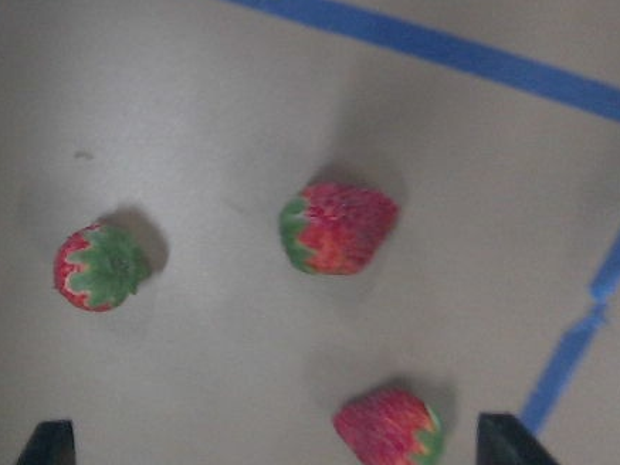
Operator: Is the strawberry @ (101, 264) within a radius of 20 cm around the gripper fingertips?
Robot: Yep.
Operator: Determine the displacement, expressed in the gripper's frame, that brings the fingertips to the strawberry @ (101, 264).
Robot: Left by 5.4 cm, up by 2.7 cm and forward by 6.8 cm.
